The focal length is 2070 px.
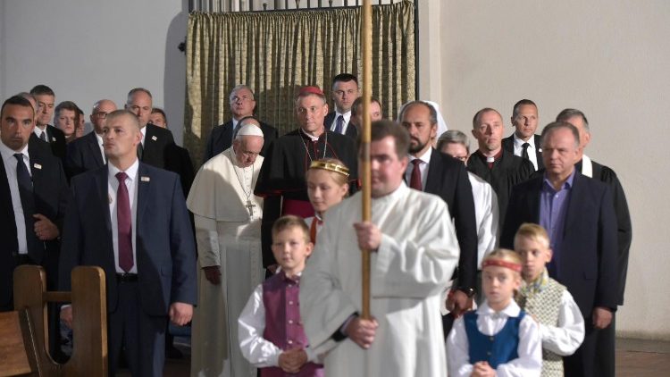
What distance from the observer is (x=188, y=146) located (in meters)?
20.4

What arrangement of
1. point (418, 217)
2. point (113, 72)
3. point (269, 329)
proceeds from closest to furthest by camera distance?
point (418, 217)
point (269, 329)
point (113, 72)

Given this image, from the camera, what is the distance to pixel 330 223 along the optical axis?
7863mm

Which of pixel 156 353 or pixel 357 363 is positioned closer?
pixel 357 363

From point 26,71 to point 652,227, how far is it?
728 centimetres

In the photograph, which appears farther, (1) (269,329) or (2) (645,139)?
(2) (645,139)

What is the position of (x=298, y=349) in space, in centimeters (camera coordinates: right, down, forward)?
(-16, 71, 906)

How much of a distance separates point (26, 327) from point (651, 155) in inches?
384

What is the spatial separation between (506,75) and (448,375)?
1046 cm

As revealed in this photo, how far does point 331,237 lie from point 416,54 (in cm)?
1163

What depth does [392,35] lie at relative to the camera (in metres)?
19.4

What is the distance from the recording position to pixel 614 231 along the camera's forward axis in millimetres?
10625

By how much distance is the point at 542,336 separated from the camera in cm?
934

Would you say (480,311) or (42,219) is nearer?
(480,311)

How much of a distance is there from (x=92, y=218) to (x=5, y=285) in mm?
1817

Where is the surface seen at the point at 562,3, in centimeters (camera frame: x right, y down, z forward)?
(204, -167, 1862)

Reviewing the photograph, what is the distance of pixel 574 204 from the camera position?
10.5m

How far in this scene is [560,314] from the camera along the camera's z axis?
9.57 m

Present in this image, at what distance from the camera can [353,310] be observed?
24.8ft

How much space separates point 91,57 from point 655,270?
6626 millimetres

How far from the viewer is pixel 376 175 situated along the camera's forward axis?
7.54 m

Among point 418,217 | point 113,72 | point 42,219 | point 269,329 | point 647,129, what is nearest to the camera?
point 418,217

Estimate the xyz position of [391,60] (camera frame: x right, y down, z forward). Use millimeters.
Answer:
(528, -1194, 19281)
